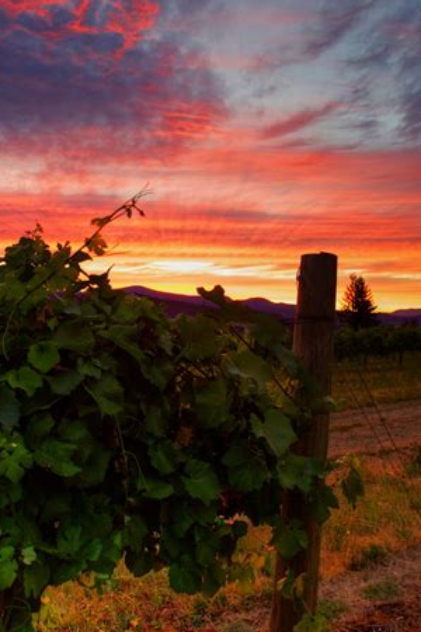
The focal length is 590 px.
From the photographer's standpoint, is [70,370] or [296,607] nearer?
[70,370]

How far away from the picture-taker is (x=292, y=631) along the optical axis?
3185 mm

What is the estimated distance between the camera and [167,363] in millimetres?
2454

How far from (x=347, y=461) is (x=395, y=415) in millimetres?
14654

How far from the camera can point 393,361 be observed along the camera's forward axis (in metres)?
42.3

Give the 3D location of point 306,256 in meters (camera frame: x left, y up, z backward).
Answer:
(-0.49, 0.31, -3.05)

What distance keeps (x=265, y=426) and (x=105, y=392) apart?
2.43 feet

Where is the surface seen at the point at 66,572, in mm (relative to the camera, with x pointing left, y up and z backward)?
(521, -917, -2236)

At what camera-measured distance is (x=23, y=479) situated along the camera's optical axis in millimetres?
2224

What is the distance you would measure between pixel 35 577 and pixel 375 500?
21.7 feet

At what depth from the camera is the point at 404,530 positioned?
6840mm

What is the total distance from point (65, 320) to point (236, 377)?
30.8 inches

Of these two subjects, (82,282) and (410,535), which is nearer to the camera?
(82,282)

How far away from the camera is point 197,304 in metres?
2.66

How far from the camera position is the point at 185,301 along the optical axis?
8.81ft

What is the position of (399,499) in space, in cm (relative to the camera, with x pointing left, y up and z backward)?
(-243, -235, -809)

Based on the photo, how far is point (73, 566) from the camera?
223 centimetres

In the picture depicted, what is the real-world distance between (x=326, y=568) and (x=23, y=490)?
4.49 meters

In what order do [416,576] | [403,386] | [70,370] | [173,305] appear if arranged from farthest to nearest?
[403,386] > [416,576] > [173,305] > [70,370]

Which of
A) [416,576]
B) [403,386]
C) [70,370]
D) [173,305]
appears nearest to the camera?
[70,370]

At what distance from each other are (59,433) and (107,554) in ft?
1.64

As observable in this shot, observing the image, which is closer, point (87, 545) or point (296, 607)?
point (87, 545)

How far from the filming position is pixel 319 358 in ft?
9.86
